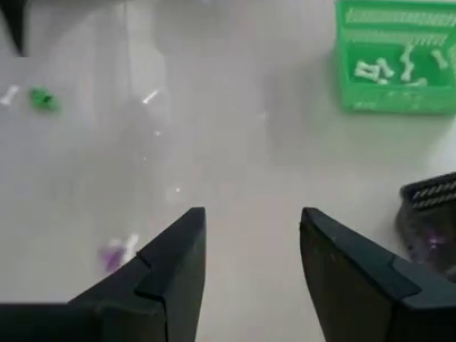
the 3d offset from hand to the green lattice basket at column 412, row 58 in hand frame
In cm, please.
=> Right 19.5 centimetres / up 2.5 centimetres / forward 32.5 centimetres
